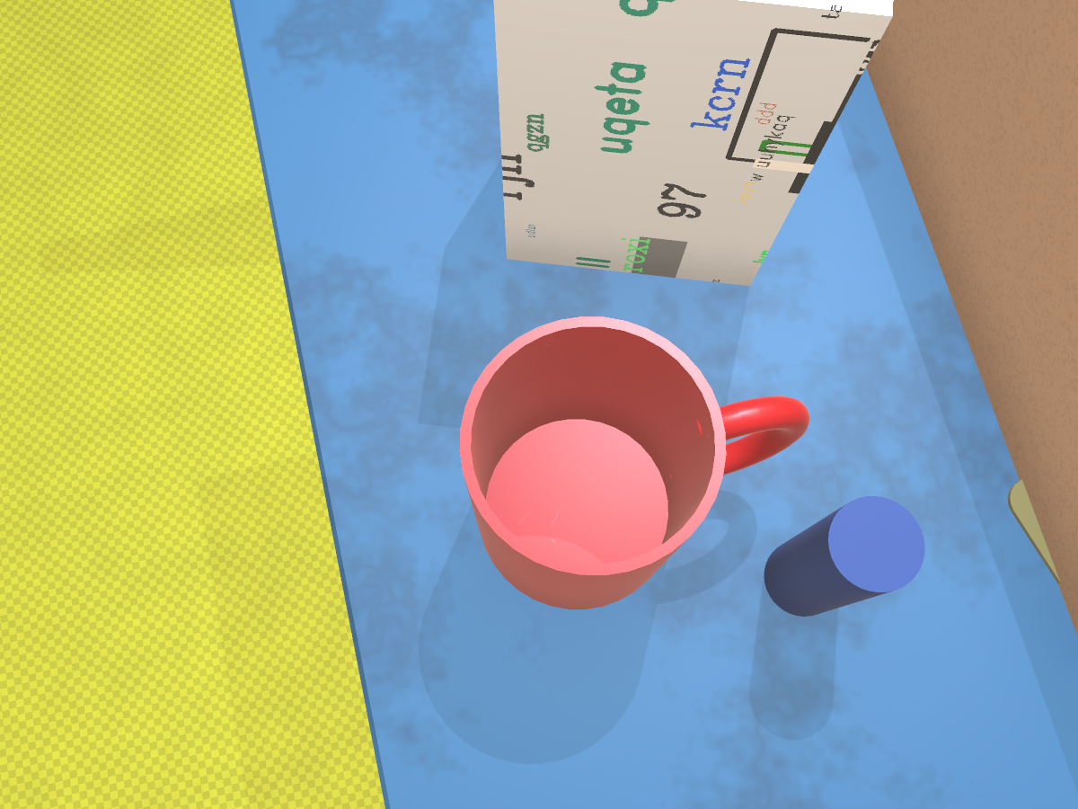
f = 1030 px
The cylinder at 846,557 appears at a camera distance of 0.29 meters.
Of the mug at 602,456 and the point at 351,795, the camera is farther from the point at 351,795.
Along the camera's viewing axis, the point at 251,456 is 1.22 meters out.
